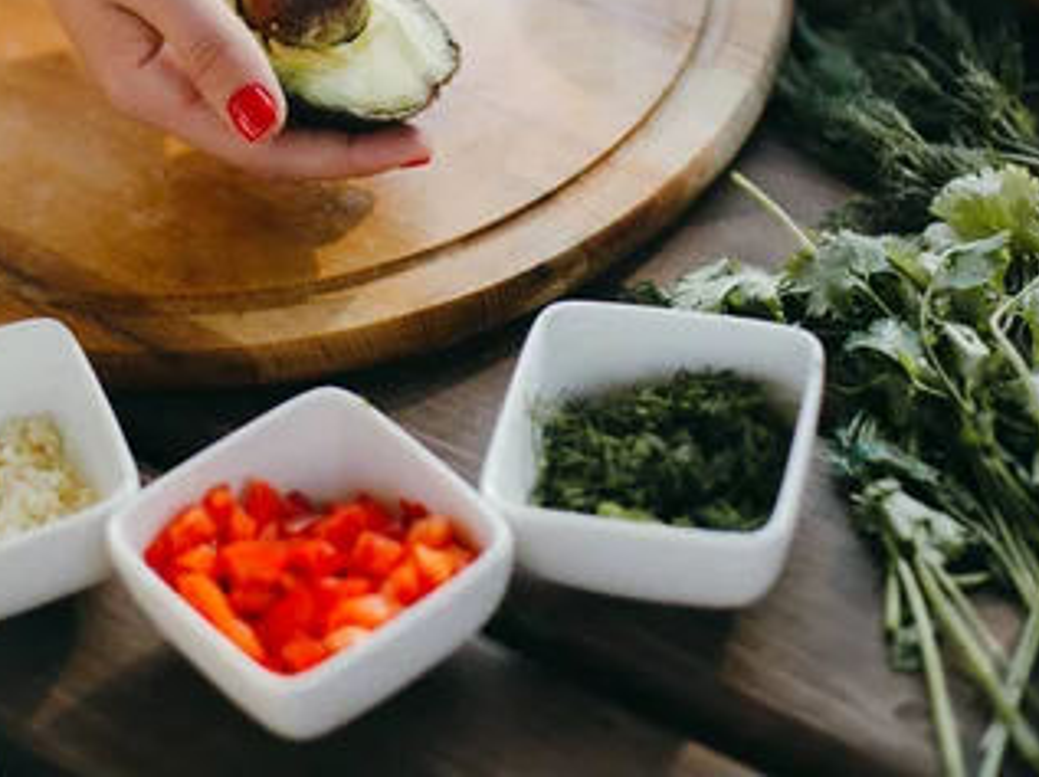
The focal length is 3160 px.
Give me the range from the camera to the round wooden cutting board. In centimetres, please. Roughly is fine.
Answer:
About 101 cm.
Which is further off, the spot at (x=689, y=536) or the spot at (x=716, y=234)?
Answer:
The spot at (x=716, y=234).
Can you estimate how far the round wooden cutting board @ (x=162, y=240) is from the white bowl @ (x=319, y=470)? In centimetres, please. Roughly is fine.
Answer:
About 13 cm.
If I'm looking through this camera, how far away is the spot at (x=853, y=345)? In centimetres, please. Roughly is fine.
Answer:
About 94 cm.
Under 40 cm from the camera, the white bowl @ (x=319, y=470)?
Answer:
No.
